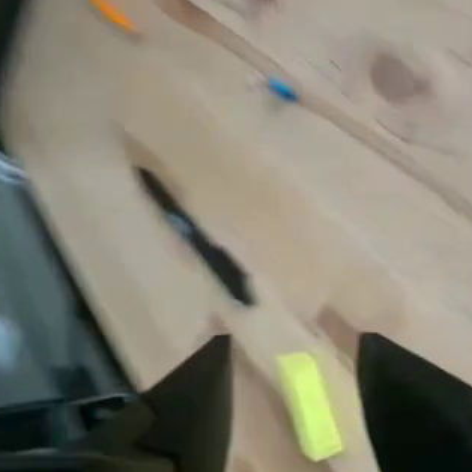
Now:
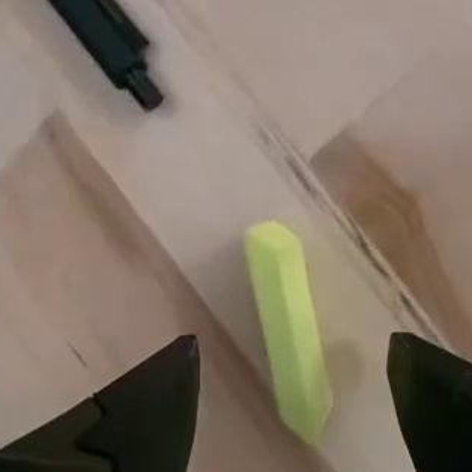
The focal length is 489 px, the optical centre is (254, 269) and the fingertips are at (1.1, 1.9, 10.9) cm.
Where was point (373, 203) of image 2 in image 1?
[344, 338]
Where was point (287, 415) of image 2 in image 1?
[304, 446]
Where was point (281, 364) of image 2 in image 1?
[299, 419]
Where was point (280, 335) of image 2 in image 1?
[297, 405]
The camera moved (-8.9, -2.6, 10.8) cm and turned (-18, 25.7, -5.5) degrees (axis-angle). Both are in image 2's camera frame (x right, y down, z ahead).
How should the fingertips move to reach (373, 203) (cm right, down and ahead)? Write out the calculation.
Same point in image 1: (344, 338)
Lens distortion: small
Corrected for the turn = (344, 338) rotated by (18, -25.7, 5.5) degrees = (119, 178)
Disparity in x = 119 − 373 = -254 px
Pixels from centre = 119 − 254 = -135 px
Depth = (focal length × move right − pixels from centre × move ahead) ÷ disparity = (489 × (-8.9) − (-135) × 10.8) ÷ (-254) = (-4352.1 − (-1458)) ÷ (-254) = -2894.1 ÷ (-254) = 11.4 cm
Right of the camera = (x − centre x) × depth ÷ focal length = (373 − 254) × 11.4 ÷ 489 = 2.8 cm
Down from the camera = (y − centre y) × depth ÷ focal length = (203 − 269) × 11.4 ÷ 489 = -1.5 cm
From the fingertips = (right, down, depth) − fingertips = (2.8, -1.5, 11.4) − (1.1, 1.9, 10.9) = (1.7, -3.4, 0.5) cm
Between the fingers? no
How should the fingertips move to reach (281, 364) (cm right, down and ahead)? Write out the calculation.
Same point in image 1: (299, 419)
Lens distortion: small
Corrected for the turn = (299, 419) rotated by (18, -25.7, 5.5) degrees = (66, 256)
Disparity in x = 66 − 281 = -215 px
Pixels from centre = 66 − 254 = -188 px
Depth = (focal length × move right − pixels from centre × move ahead) ÷ disparity = (489 × (-8.9) − (-188) × 10.8) ÷ (-215) = (-4352.1 − (-2030.4)) ÷ (-215) = -2321.7 ÷ (-215) = 10.8 cm
Right of the camera = (x − centre x) × depth ÷ focal length = (281 − 254) × 10.8 ÷ 489 = 0.6 cm
Down from the camera = (y − centre y) × depth ÷ focal length = (364 − 269) × 10.8 ÷ 489 = 2.1 cm
From the fingertips = (right, down, depth) − fingertips = (0.6, 2.1, 10.8) − (1.1, 1.9, 10.9) = (-0.5, 0.2, -0.1) cm
Between the fingers? yes
